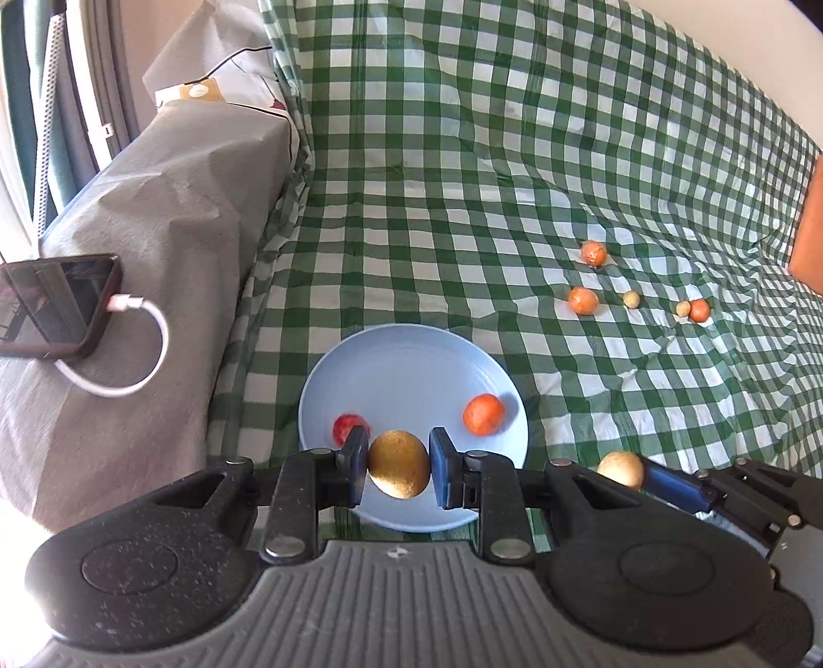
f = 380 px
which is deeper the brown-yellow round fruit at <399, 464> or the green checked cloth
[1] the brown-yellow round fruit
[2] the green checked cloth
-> [2] the green checked cloth
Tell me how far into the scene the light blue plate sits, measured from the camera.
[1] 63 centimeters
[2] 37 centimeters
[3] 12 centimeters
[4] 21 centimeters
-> [2] 37 centimeters
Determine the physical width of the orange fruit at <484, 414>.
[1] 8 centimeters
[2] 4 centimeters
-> [2] 4 centimeters
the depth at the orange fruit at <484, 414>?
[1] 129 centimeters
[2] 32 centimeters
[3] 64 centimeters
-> [2] 32 centimeters
